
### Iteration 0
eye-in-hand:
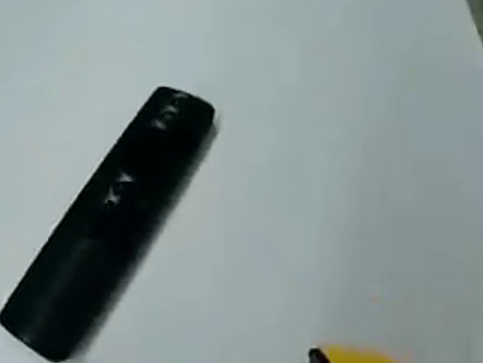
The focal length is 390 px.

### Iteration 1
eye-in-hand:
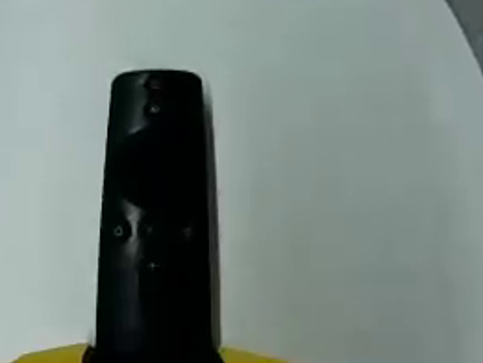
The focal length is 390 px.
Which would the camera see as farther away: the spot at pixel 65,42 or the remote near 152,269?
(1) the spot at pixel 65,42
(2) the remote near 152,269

1

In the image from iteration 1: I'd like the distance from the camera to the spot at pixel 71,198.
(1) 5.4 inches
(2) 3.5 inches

1

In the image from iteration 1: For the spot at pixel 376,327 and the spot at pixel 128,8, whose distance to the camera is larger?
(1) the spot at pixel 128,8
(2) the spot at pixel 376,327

1

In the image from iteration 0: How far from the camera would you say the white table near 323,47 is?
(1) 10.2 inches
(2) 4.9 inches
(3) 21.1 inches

1

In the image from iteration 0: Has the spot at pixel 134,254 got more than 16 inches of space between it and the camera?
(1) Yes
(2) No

2

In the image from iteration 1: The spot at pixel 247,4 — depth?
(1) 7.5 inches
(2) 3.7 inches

1

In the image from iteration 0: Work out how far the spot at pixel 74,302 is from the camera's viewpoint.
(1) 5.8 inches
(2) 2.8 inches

1

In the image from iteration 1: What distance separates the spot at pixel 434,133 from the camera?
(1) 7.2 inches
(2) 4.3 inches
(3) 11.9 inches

1

